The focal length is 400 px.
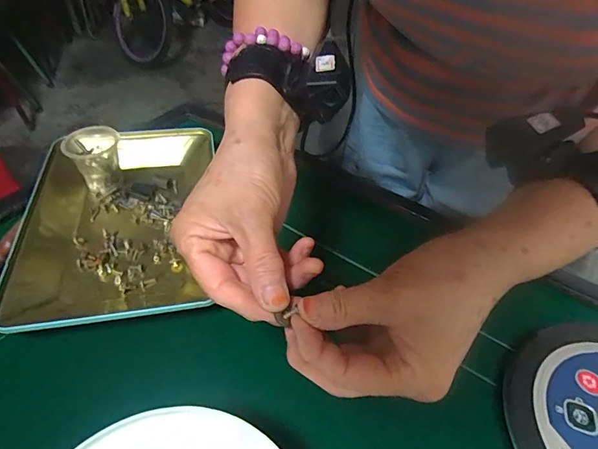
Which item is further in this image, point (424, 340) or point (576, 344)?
point (576, 344)

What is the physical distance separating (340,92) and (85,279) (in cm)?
33.9

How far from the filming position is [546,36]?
258mm

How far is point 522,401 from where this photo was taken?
32.0cm

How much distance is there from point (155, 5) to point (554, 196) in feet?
8.734

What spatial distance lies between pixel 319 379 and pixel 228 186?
0.130 meters

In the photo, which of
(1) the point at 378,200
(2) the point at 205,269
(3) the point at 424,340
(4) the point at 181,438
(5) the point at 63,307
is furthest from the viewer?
(1) the point at 378,200

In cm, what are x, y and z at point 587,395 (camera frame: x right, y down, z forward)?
(23.1, 13.7, 32.2)

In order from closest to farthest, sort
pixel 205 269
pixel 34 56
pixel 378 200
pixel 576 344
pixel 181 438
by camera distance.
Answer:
pixel 205 269 → pixel 181 438 → pixel 576 344 → pixel 378 200 → pixel 34 56

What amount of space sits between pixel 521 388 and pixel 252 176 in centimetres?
27.7

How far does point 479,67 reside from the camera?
13.76 inches

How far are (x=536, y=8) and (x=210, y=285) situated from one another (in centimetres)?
25.9

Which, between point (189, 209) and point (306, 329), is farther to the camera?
point (189, 209)

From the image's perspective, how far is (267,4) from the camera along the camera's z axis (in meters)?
0.338

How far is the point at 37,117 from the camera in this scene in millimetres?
2113

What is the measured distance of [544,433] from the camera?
0.301 metres

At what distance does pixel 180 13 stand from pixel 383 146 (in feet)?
8.006

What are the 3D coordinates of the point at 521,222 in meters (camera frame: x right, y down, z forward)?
(0.132, -0.001, 0.240)

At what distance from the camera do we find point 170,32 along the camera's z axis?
2.388 metres

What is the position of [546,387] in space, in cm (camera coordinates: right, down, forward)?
(20.1, 13.2, 32.6)

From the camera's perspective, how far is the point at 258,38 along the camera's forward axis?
303 millimetres

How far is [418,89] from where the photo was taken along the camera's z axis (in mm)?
446

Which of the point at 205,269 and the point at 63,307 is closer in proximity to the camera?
the point at 205,269
